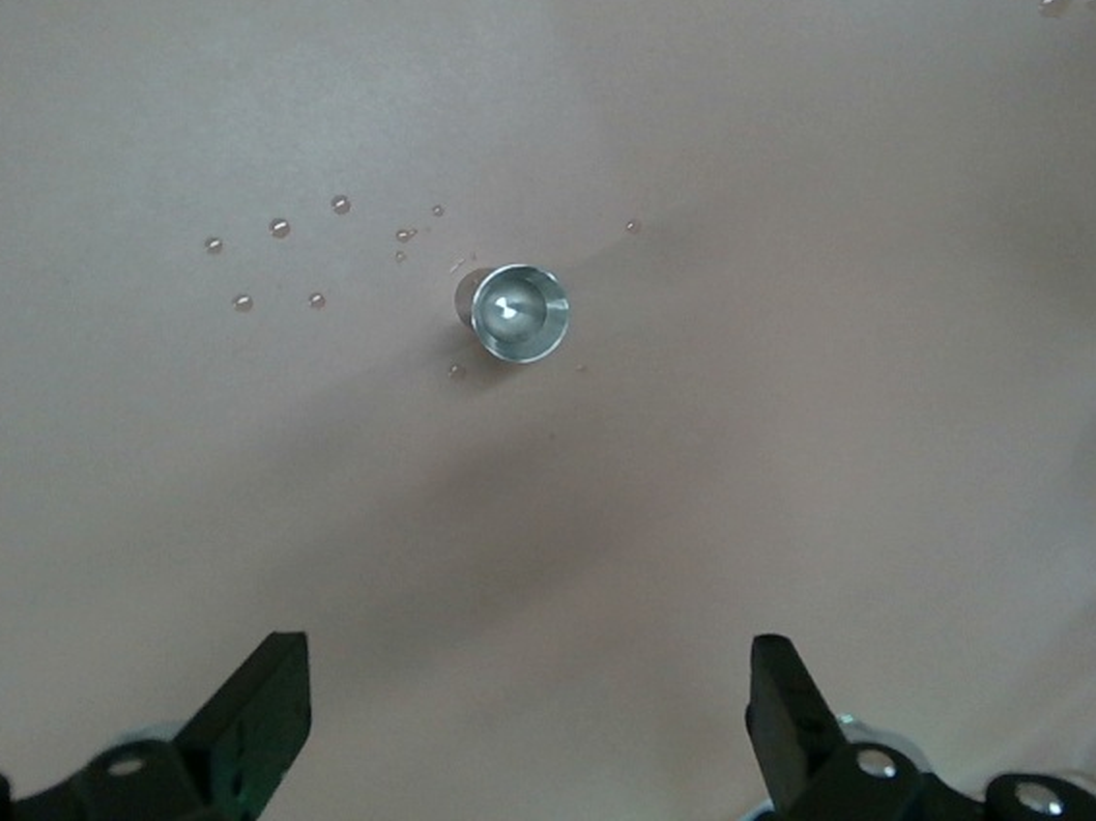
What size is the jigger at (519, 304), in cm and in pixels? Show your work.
Physical size: about 4.8 cm
Edges: (519, 265), (519, 364)
Size in the image = 364 - 265 = 99 px
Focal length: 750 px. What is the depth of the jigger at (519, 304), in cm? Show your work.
Distance from the camera = focal length * physical size / size in the image = 750 * 4.8 / 99 = 36.4 cm
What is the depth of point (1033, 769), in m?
0.66
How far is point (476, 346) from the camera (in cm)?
47.4
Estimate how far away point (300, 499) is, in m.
0.46
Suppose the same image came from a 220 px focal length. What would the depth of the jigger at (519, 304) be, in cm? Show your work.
Distance from the camera = focal length * physical size / size in the image = 220 * 4.8 / 99 = 10.7 cm
